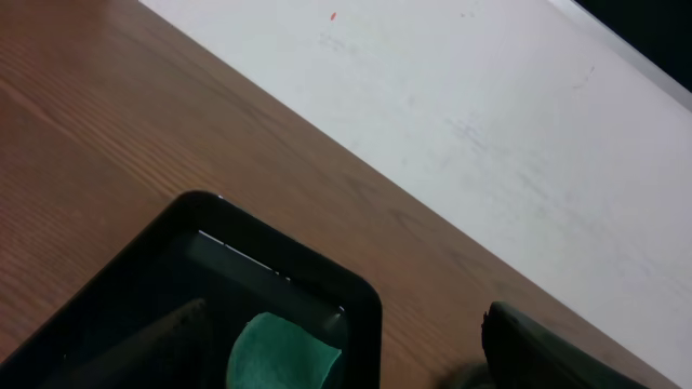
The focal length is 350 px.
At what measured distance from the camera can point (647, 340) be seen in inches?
26.47

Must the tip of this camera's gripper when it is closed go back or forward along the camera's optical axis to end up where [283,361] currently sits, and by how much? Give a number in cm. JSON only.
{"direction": "forward", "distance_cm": 12.8}

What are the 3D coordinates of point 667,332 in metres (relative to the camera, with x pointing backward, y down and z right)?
(-0.656, 0.260, 0.601)

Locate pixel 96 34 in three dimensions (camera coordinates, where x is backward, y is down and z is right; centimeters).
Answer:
(-44.3, -20.5, -32.1)

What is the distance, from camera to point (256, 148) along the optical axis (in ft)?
1.495

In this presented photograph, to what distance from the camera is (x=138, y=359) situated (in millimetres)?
63

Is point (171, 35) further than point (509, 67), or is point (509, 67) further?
point (171, 35)

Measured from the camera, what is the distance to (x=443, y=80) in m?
0.537

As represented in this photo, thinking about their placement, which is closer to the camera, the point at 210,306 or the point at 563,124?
the point at 210,306

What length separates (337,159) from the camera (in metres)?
0.569

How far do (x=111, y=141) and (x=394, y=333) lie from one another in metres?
0.327

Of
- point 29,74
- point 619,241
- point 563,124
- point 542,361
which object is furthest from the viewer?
point 619,241

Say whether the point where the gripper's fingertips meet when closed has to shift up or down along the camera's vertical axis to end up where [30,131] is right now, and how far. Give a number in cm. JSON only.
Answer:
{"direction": "up", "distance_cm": 8.5}

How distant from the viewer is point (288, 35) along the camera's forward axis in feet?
1.816

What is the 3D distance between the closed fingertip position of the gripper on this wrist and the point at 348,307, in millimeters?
233

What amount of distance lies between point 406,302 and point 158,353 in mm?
354

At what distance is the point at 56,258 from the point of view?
22.5cm

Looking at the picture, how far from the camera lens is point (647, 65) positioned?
1.596 ft

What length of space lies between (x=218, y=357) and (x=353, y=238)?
0.734 ft

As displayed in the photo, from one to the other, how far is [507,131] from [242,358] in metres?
0.503

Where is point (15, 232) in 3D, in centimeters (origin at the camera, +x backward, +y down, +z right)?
(-22.2, 2.5, -21.3)

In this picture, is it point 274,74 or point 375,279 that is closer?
point 375,279

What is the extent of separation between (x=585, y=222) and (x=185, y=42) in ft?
2.403

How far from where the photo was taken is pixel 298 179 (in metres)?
0.457

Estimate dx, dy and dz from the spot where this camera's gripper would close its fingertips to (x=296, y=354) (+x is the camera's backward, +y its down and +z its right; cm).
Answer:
(-13.7, 7.3, -3.4)

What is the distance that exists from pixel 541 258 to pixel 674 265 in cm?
21.4

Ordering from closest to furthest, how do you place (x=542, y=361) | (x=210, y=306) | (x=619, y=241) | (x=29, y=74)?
(x=542, y=361) → (x=210, y=306) → (x=29, y=74) → (x=619, y=241)
